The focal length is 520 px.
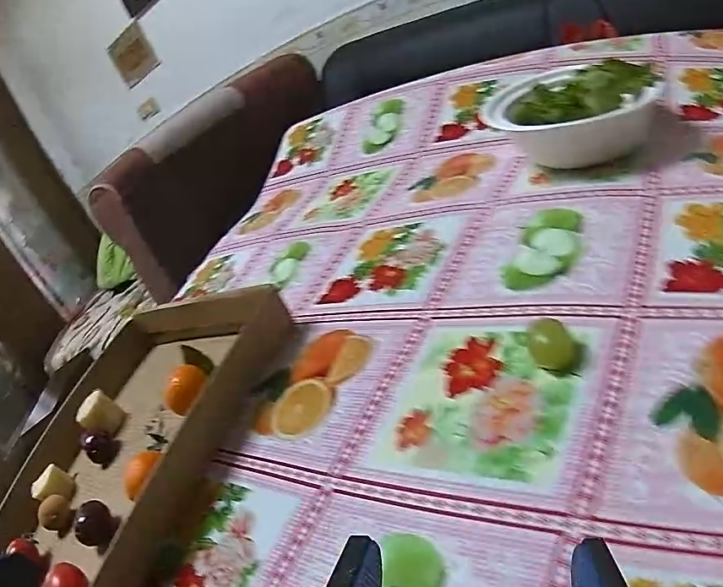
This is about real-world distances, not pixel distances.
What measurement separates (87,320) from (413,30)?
79.36 inches

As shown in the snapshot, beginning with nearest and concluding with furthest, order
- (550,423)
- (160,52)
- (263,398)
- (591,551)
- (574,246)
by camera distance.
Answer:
(591,551)
(550,423)
(574,246)
(263,398)
(160,52)

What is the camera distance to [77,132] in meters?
2.859

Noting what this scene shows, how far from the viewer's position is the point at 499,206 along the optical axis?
14.95 inches

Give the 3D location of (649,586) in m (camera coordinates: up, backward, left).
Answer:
(-0.093, -0.129, -0.092)

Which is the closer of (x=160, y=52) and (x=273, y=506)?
(x=273, y=506)

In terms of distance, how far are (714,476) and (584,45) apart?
1.676 ft

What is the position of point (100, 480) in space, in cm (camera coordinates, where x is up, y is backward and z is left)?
(-12.5, -34.4, 20.6)

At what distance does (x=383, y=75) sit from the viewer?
5.319 feet

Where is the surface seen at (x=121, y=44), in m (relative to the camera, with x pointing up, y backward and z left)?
(1.345, -2.287, 1.289)

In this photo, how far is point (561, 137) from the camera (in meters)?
0.344

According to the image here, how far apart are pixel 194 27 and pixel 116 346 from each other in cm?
214.0

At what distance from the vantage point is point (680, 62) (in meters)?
0.418

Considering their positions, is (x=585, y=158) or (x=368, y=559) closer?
(x=368, y=559)

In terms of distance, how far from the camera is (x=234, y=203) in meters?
1.658

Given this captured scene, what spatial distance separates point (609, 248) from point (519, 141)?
0.442 feet

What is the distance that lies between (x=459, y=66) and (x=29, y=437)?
6.253 ft

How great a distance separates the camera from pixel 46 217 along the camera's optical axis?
2.975 metres

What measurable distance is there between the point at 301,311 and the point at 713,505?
0.313 metres

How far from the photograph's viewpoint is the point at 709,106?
1.229ft

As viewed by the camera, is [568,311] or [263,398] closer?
[568,311]

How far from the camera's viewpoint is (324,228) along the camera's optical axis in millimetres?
501

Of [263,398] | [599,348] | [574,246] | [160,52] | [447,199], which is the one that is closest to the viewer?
[599,348]
